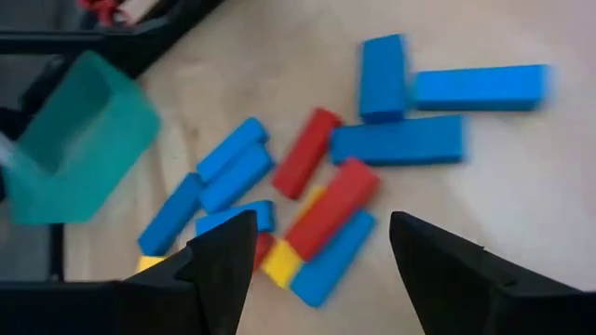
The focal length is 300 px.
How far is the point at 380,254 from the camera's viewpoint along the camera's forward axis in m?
0.202

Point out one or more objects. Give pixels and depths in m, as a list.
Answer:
- yellow block [282,262]: 0.218 m

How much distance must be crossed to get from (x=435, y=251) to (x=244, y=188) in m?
0.202

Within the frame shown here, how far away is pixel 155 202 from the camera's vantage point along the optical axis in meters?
0.325

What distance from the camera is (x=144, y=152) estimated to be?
361mm

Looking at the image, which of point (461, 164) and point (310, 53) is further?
point (310, 53)

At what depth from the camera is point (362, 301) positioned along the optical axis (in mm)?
199

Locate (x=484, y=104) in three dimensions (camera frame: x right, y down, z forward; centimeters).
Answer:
(11.9, -4.2, 19.2)

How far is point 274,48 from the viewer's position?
306 millimetres

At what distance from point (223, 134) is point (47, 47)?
9.62 inches

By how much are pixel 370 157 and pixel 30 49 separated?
1.321ft

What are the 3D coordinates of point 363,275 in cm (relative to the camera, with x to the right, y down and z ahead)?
(4.4, 7.2, 20.4)

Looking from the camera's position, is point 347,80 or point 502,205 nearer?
point 502,205

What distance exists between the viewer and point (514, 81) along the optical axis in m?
0.182

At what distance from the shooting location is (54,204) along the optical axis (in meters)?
0.336

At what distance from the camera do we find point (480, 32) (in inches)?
8.38

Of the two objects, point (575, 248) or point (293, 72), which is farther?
point (293, 72)

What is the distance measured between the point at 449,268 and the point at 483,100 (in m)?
0.158
